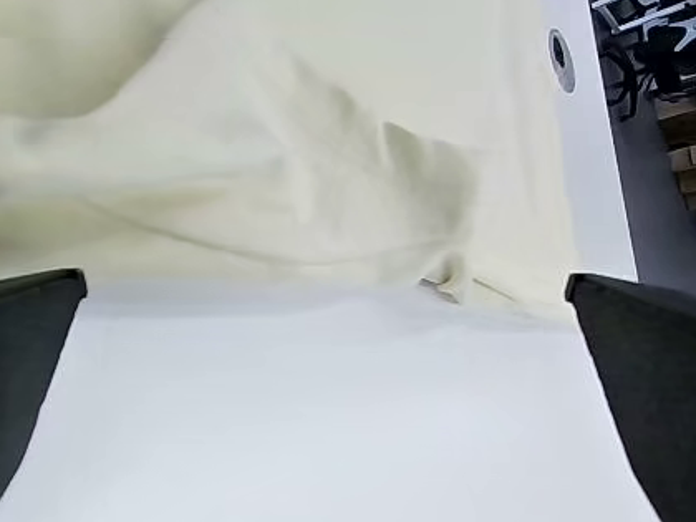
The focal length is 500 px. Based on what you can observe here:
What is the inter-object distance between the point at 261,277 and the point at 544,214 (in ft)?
0.874

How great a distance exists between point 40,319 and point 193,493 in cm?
8.9

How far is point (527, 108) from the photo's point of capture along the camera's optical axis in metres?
0.385

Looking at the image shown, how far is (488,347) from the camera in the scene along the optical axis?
283 mm

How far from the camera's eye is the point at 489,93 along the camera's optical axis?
344 millimetres

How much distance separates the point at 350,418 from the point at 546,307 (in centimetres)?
20.1

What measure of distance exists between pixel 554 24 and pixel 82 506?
50.9 cm

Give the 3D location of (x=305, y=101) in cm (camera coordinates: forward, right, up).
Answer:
(19.9, -1.7, 6.4)

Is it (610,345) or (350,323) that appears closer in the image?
(610,345)

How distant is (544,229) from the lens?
36.9 centimetres

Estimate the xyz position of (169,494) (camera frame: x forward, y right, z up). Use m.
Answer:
(0.144, -0.051, -0.067)

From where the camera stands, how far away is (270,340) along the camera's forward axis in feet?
0.587

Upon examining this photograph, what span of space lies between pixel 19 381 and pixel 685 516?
0.320 ft

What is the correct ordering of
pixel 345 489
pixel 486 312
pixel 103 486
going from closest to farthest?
1. pixel 103 486
2. pixel 345 489
3. pixel 486 312

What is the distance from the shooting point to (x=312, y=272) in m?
0.195

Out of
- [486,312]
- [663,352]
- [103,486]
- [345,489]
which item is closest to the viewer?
[663,352]

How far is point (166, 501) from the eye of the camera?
5.64 inches

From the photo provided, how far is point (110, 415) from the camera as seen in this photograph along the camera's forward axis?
13.6 cm

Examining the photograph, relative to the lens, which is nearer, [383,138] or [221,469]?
[221,469]

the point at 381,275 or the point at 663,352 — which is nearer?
the point at 663,352

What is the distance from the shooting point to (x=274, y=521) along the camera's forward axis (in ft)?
0.552

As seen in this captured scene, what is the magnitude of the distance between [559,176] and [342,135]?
266 millimetres

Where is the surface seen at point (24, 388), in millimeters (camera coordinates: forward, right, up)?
(80, -52, -20)
